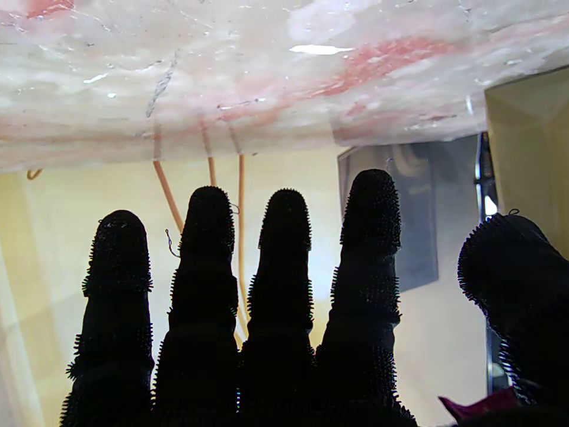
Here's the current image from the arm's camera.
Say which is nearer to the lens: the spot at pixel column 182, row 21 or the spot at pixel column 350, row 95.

The spot at pixel column 182, row 21

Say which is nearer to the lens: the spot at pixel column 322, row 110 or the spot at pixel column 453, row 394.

The spot at pixel column 322, row 110

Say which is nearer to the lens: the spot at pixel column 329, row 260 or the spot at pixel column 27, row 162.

The spot at pixel column 27, row 162

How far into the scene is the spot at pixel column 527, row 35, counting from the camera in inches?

9.6 in

